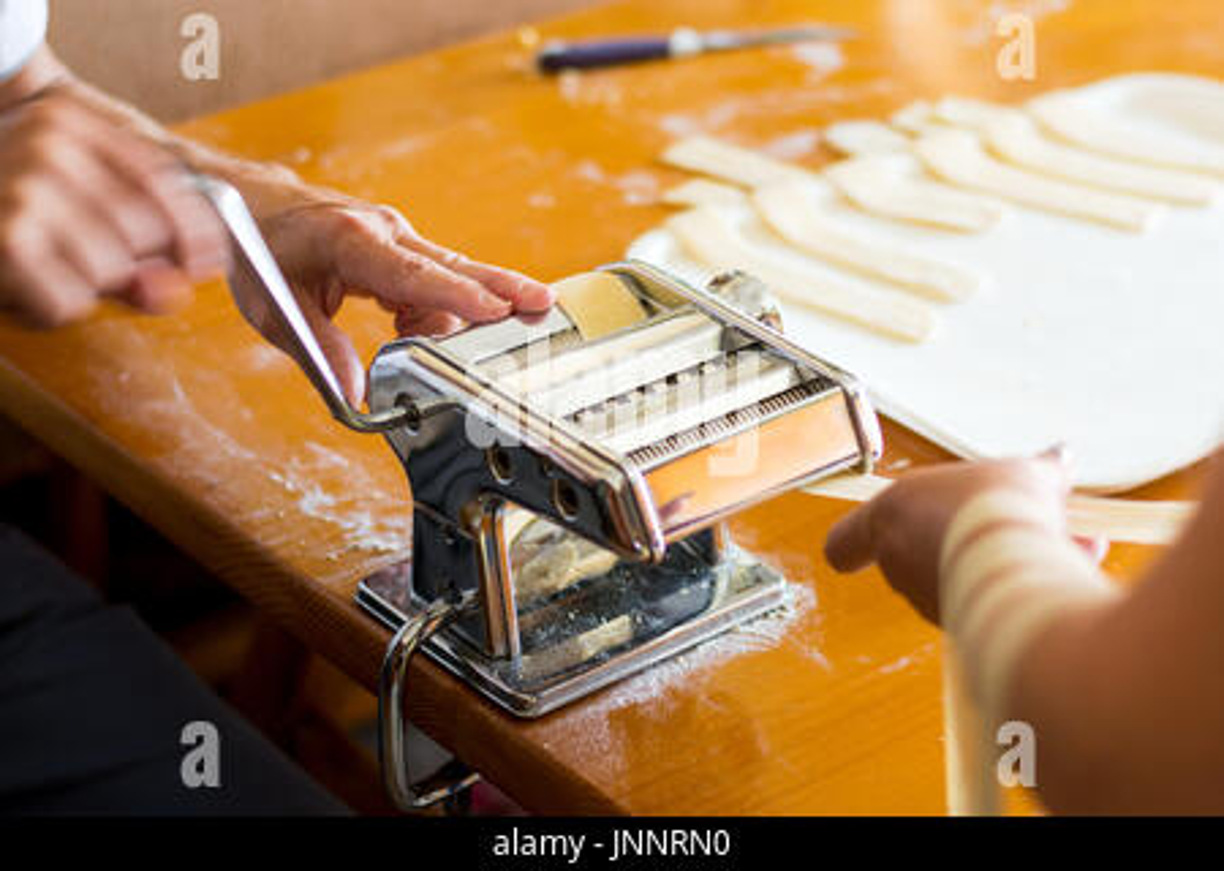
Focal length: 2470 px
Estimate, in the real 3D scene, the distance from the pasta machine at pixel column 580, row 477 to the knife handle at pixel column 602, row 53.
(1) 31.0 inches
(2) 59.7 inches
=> 1
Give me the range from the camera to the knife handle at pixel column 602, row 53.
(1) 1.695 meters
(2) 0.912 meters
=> 1
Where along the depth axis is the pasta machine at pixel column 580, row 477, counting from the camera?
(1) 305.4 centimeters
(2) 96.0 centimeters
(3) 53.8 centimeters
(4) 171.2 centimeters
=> 2
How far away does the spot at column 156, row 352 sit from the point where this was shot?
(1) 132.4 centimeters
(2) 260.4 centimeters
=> 1
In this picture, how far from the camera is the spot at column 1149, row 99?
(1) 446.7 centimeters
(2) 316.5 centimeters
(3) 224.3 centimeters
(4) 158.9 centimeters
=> 4
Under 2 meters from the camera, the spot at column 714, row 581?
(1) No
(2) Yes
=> 2
